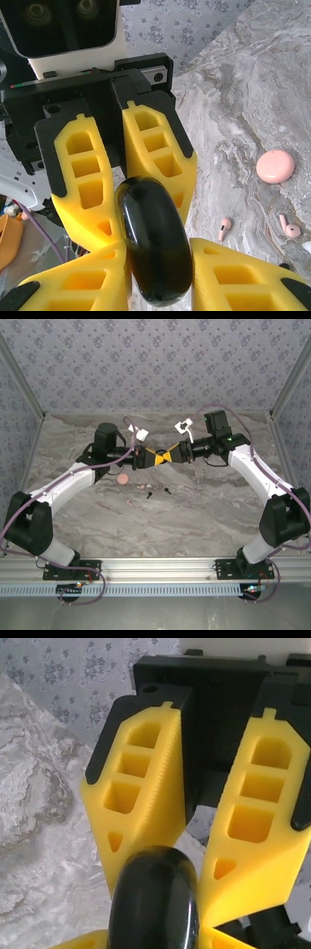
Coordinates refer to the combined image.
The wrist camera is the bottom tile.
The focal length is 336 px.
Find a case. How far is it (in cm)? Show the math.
Pixel: (153, 893)
Edge pixels: (108, 936), (198, 940)
Size in pixels = √((198 - 108)² + (940 - 936)²) = 90 px
Actual size ≈ 1.9 cm
Depth = focal length × actual size / size in pixels = 336 × 1.9 / 90 = 7.1 cm
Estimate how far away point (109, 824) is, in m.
0.102
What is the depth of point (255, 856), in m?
0.088
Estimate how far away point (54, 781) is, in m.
0.517
